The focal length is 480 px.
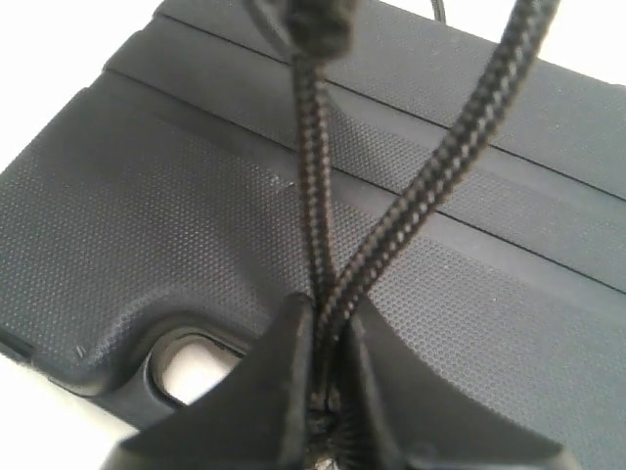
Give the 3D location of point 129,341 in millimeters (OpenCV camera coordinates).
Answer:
(-56, 39, 150)

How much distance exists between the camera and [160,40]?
19.4 cm

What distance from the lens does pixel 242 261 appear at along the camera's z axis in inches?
6.26

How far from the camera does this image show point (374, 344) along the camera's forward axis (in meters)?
0.089

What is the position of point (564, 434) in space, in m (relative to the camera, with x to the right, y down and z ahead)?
(0.075, 0.065, 0.144)

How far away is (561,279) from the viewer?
0.537 feet

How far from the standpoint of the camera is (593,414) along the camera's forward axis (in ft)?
0.481

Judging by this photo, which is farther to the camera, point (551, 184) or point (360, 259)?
point (551, 184)

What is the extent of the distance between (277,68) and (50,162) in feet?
0.294

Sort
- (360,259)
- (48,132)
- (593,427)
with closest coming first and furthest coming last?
(360,259) → (593,427) → (48,132)

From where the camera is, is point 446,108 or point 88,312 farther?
point 446,108

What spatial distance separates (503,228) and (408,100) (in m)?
0.062

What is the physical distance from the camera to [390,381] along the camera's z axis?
7.6cm

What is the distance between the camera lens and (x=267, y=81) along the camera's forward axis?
0.189m

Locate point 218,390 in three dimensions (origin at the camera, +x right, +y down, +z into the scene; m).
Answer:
(-0.014, 0.026, 0.073)

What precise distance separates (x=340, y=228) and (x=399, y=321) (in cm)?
3.6

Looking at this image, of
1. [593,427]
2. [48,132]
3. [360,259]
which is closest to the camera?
[360,259]

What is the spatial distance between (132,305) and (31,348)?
30 mm

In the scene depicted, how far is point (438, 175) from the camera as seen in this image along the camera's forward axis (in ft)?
0.294

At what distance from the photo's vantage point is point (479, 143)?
88mm

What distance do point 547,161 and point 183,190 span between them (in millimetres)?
134

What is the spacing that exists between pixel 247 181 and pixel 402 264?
61mm

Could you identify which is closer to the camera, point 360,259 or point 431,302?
point 360,259
